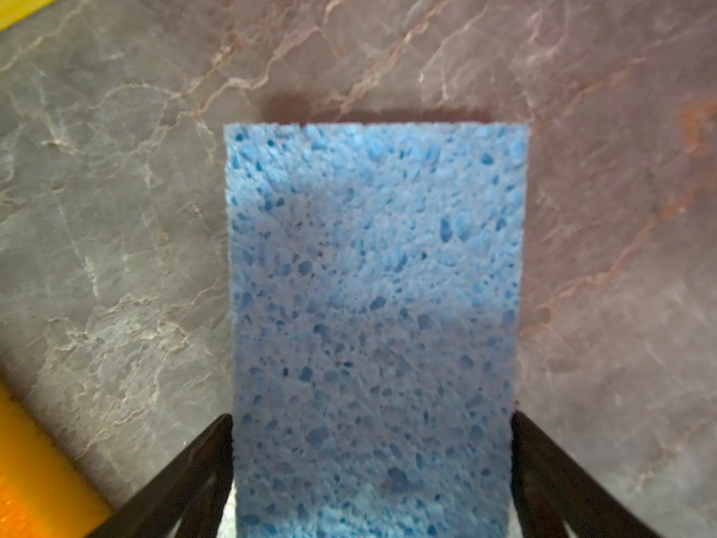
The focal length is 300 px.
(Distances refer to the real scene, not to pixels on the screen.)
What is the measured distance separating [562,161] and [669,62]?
3.9 cm

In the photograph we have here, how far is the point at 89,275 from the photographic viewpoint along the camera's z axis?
9.8 centimetres

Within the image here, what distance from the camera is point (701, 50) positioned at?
3.28 inches

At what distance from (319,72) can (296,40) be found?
0.43 inches

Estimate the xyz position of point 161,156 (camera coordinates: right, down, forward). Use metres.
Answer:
(-0.060, -0.032, 0.093)

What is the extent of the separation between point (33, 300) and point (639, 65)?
0.646 feet

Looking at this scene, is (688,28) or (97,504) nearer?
(688,28)

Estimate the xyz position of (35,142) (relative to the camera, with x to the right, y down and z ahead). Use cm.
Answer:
(-10.0, -3.6, 9.5)

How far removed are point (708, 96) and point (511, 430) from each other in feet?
0.35

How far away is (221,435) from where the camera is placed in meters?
0.09

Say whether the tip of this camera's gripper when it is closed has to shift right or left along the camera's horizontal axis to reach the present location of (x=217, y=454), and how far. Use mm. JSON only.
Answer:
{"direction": "left", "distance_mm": 42}

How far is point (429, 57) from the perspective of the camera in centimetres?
8.7

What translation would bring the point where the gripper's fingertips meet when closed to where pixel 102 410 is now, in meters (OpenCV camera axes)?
(-0.087, -0.005, 0.006)

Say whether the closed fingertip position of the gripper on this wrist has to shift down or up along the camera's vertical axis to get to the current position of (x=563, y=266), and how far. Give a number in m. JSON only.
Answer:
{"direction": "up", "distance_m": 0.050}

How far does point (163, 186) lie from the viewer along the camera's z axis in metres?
0.09

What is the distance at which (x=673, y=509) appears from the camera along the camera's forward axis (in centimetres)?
9.6

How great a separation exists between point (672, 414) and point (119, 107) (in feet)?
0.63

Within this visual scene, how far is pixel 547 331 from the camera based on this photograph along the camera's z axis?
0.09 metres

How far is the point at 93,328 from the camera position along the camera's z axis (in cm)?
9.9

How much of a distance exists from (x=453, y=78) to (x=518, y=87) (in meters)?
0.02

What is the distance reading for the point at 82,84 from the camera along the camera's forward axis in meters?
0.09

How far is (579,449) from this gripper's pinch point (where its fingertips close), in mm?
68

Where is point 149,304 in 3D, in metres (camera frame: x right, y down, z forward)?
(-0.066, 0.010, 0.098)
